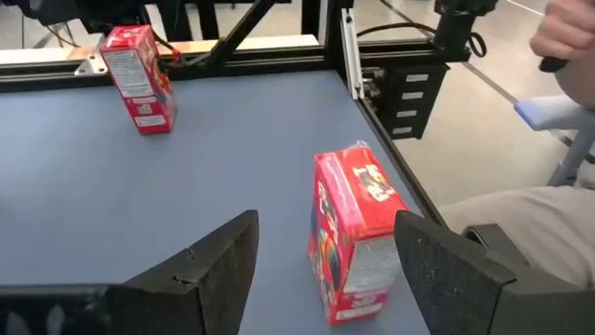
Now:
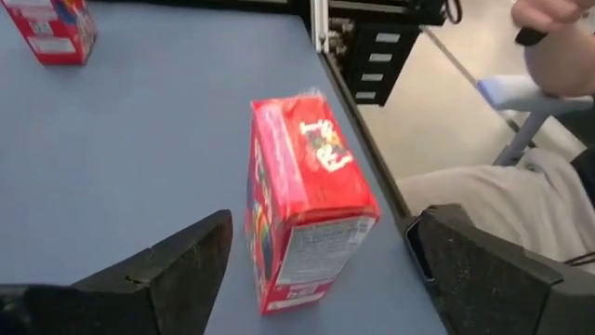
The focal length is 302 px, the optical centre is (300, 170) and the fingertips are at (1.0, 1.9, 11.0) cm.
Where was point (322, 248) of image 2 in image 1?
[378, 259]
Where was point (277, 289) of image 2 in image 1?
[344, 298]
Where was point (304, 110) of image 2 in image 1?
[354, 158]
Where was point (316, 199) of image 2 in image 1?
[371, 222]
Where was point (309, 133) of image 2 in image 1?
[360, 175]
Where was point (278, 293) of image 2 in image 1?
[344, 302]
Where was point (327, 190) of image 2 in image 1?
[379, 215]
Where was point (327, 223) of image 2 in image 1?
[381, 238]
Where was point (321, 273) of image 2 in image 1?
[379, 281]
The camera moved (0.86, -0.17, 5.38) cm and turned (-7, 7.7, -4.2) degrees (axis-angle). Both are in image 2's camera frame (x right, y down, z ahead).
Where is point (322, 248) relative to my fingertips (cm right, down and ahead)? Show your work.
Same point in image 1: (378, 259)
Lens distortion: small
Corrected for the turn = (378, 259) rotated by (7, -7.7, 4.2) degrees = (329, 222)
Parallax in y = 222 - 248 = -26 px
Pixels from centre = 222 - 170 = 52 px
Depth = (focal length * move down - pixels from centre * move ahead) / parallax = (302 * (-0.17) - 52 * 5.38) / (-26) = (-51.34 - 279.76) / (-26) = -331.1 / (-26) = 12.7 cm
Right of the camera = (x - centre x) * depth / focal length = (322 - 300) * 12.7 / 302 = 0.9 cm
Down from the camera = (y - centre y) * depth / focal length = (248 - 170) * 12.7 / 302 = 3.3 cm
From the fingertips = (right, down, depth) - fingertips = (0.9, 3.3, 12.7) - (1.0, 1.9, 11.0) = (-0.1, 1.4, 1.7) cm
If I closed now, would that point be between the fingertips? no
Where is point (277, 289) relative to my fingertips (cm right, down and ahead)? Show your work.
Same point in image 1: (344, 298)
Lens distortion: small
Corrected for the turn = (344, 298) rotated by (7, -7.7, 4.2) degrees = (294, 257)
Parallax in y = 257 - 289 = -32 px
Pixels from centre = 257 - 170 = 87 px
Depth = (focal length * move down - pixels from centre * move ahead) / parallax = (302 * (-0.17) - 87 * 5.38) / (-32) = (-51.34 - 468.06) / (-32) = -519.4 / (-32) = 16.2 cm
Right of the camera = (x - centre x) * depth / focal length = (277 - 300) * 16.2 / 302 = -1.2 cm
Down from the camera = (y - centre y) * depth / focal length = (289 - 170) * 16.2 / 302 = 6.4 cm
From the fingertips = (right, down, depth) - fingertips = (-1.2, 6.4, 16.2) - (1.0, 1.9, 11.0) = (-2.2, 4.5, 5.2) cm
If I closed now, would that point be between the fingertips? no
